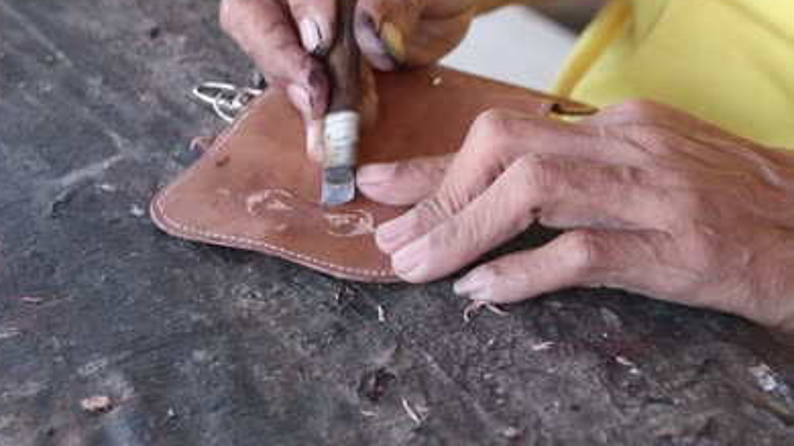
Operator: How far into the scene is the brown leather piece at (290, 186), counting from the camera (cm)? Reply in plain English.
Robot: Depth: 69.4 centimeters.
